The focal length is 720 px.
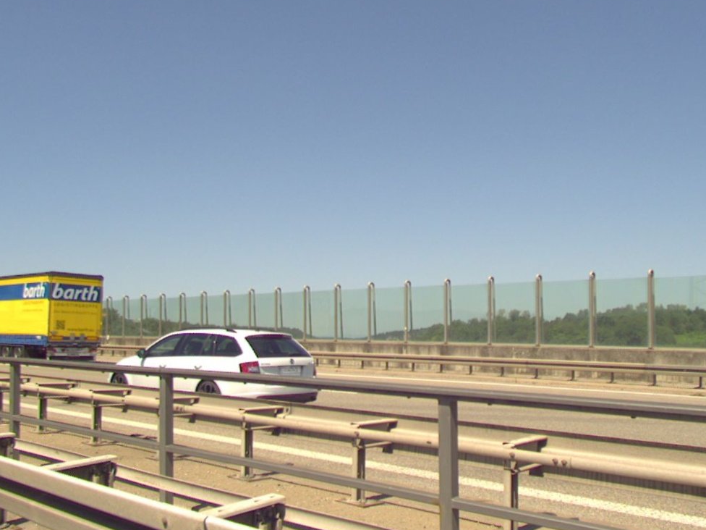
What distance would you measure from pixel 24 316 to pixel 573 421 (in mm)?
28059

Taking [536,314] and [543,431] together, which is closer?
[543,431]

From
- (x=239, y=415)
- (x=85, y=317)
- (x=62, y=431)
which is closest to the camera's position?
(x=239, y=415)

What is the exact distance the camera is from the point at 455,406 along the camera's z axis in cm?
841

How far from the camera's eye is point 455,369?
8568mm

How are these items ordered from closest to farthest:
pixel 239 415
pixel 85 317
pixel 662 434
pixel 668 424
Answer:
pixel 239 415 → pixel 662 434 → pixel 668 424 → pixel 85 317

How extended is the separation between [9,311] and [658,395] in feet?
94.6

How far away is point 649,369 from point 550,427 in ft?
37.4

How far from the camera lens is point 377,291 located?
30964 millimetres

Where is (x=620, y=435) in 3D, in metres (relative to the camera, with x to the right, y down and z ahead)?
(4.07, 2.52, 10.81)

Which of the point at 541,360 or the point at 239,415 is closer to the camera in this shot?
the point at 239,415

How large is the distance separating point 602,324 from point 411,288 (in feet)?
26.9

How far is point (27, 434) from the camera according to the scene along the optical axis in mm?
9120

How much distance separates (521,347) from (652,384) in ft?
15.8

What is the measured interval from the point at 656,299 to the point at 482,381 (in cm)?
1641

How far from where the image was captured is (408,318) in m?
29.6

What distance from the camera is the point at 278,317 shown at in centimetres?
3468

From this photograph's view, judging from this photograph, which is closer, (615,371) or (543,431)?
(543,431)

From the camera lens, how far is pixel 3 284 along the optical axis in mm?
35156

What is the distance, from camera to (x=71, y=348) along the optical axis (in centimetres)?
3015

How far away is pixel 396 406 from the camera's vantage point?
8804 millimetres

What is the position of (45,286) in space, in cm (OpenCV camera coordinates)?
(-1363, 95, 3223)

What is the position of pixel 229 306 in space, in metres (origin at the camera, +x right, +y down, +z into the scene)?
(-6.41, 2.11, 37.61)
